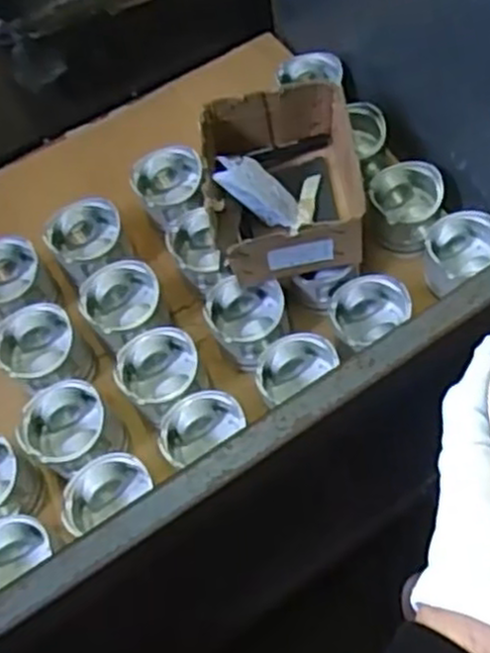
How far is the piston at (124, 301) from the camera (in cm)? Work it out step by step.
Edges: (85, 320), (158, 280)
Physical size ≈ 10.1 cm
Size in the image = √((158 - 85)² + (320 - 280)²) = 83 px
Focal length ≈ 750 px
Distance from the camera = focal length · physical size / size in the image = 750 · 10.1 / 83 = 91.3 cm
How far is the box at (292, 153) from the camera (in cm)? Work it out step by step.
Edges: (283, 86), (283, 278)
Physical size ≈ 22.5 cm
Size in the image = 278 - 86 = 192 px
Distance from the camera = focal length · physical size / size in the image = 750 · 22.5 / 192 = 87.9 cm
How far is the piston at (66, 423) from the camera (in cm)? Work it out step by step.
Edges: (23, 450), (109, 407)
Physical size ≈ 10.6 cm
Size in the image = √((109 - 23)² + (450 - 407)²) = 96 px
Distance from the camera = focal length · physical size / size in the image = 750 · 10.6 / 96 = 82.8 cm
